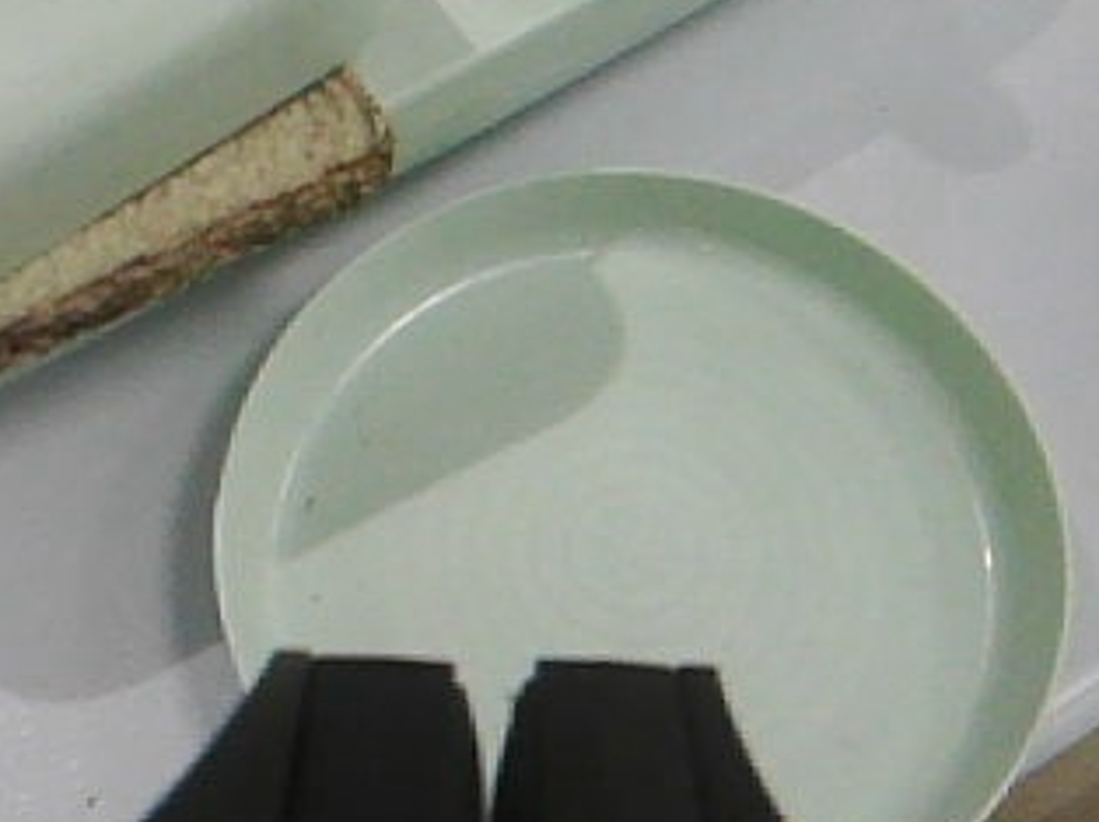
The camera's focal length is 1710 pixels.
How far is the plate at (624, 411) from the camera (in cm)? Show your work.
Actual size: about 18.3 cm
Edges: (273, 347), (1060, 650)
Apparent size = sqrt((1060 - 273)^2 + (650 - 347)^2) = 843 px
Distance from the camera = focal length * actual size / apparent size = 1710 * 18.3 / 843 = 37.1 cm
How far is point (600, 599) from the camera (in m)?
0.381
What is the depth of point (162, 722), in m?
0.372
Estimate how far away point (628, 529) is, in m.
0.388
